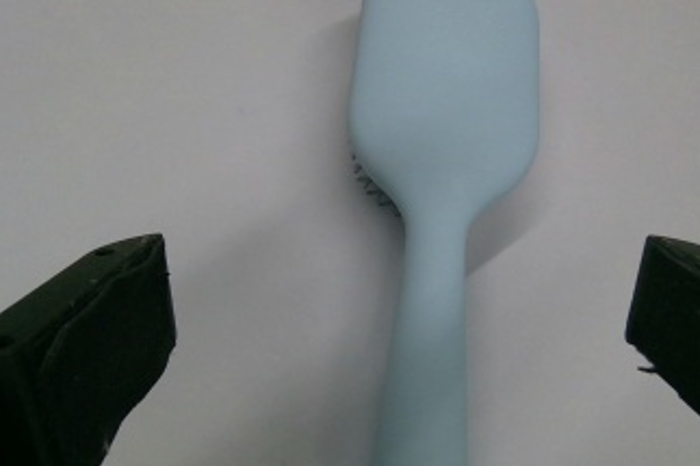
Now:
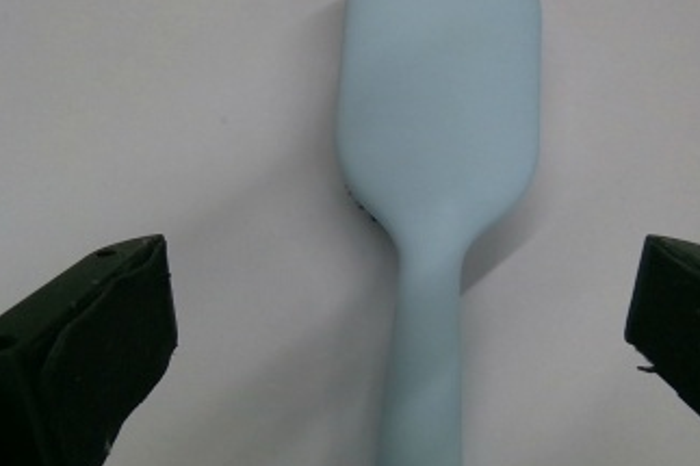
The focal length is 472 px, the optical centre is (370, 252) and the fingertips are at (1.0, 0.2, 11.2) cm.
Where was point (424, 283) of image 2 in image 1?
[429, 251]
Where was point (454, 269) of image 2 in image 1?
[459, 241]
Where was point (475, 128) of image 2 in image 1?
[480, 110]
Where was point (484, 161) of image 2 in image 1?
[488, 140]
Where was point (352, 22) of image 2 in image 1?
[367, 18]
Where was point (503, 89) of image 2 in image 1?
[507, 80]
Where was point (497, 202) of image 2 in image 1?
[501, 177]
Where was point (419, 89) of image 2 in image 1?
[428, 74]
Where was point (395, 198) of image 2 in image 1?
[404, 170]
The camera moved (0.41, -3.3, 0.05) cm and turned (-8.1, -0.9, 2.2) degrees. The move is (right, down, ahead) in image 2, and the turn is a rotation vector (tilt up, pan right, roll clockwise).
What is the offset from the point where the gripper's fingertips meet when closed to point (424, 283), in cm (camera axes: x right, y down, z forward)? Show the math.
In image 1: (429, 251)
Lens distortion: small
Corrected for the turn = (429, 251) rotated by (8.1, 0.9, -2.2) degrees = (436, 181)
Shift in y = 181 - 283 = -102 px
Pixels from centre = 181 - 252 = -71 px
Depth = (focal length · move down - pixels from centre · move ahead) / shift = (472 · (-3.3) - (-71) · 0.05) / (-102) = (-1557.6 - (-3.55)) / (-102) = -1554.05 / (-102) = 15.2 cm
Right of the camera = (x - centre x) · depth / focal length = (424 - 370) · 15.2 / 472 = 1.7 cm
Down from the camera = (y - centre y) · depth / focal length = (283 - 252) · 15.2 / 472 = 1.0 cm
Offset = (right, down, depth) - fingertips = (1.7, 1.0, 15.2) - (1.0, 0.2, 11.2) = (0.7, 0.8, 4.0) cm
Between the fingers? no
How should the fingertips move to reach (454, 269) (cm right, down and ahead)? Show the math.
In image 1: (459, 241)
Lens distortion: small
Corrected for the turn = (459, 241) rotated by (8.1, 0.9, -2.2) degrees = (466, 170)
Shift in y = 170 - 269 = -99 px
Pixels from centre = 170 - 252 = -82 px
Depth = (focal length · move down - pixels from centre · move ahead) / shift = (472 · (-3.3) - (-82) · 0.05) / (-99) = (-1557.6 - (-4.1)) / (-99) = -1553.5 / (-99) = 15.7 cm
Right of the camera = (x - centre x) · depth / focal length = (454 - 370) · 15.7 / 472 = 2.8 cm
Down from the camera = (y - centre y) · depth / focal length = (269 - 252) · 15.7 / 472 = 0.6 cm
Offset = (right, down, depth) - fingertips = (2.8, 0.6, 15.7) - (1.0, 0.2, 11.2) = (1.8, 0.4, 4.5) cm
Between the fingers? no
